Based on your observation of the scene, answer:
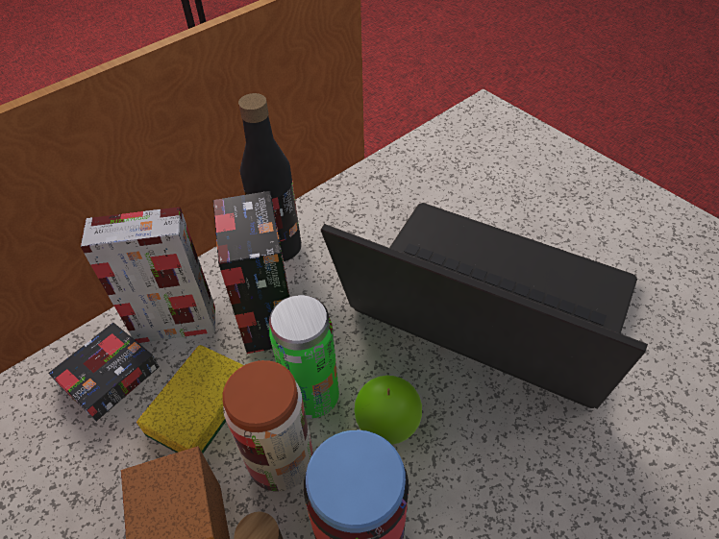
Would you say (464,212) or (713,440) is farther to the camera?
(464,212)

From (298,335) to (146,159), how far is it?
2.211ft

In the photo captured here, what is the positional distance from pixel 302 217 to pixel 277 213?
12.2 cm

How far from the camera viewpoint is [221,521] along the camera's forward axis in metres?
0.558

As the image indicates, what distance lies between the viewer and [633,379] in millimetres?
683

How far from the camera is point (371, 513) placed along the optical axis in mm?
463

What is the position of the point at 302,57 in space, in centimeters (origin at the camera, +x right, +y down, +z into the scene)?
(-11.2, -41.6, 118.7)

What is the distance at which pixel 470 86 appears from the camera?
2.484m

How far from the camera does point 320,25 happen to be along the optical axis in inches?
46.13

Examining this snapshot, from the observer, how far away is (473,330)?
62.4 centimetres

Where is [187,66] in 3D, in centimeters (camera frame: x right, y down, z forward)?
(-29.1, -34.4, 103.0)

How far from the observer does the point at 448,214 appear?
84.3 cm

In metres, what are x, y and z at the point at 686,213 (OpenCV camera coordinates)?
(0.464, -0.079, 0.849)

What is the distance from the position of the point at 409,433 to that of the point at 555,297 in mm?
268

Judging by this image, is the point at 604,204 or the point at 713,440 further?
the point at 604,204

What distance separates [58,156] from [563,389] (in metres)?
0.830

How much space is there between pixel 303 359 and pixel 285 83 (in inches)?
30.88

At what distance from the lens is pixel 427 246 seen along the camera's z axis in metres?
0.805

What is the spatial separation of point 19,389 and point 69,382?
0.078 meters

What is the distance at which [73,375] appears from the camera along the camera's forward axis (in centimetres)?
67.2
